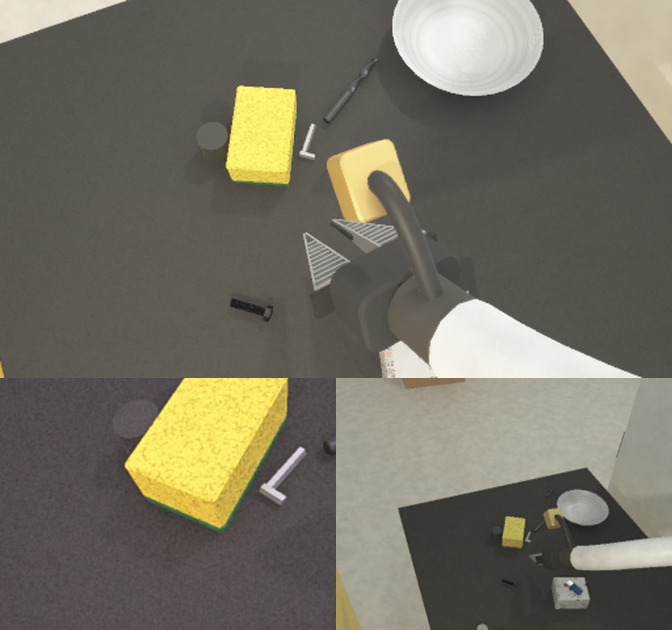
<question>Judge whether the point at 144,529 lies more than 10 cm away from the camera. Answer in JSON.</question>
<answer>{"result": true}</answer>
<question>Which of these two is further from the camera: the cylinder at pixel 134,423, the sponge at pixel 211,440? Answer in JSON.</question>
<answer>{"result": "cylinder"}</answer>
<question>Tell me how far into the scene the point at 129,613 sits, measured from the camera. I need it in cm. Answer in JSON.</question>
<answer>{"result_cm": 19.2}</answer>
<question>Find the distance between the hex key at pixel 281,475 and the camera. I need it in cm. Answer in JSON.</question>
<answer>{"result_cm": 20.1}</answer>
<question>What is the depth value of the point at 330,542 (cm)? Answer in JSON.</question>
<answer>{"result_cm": 18.1}</answer>
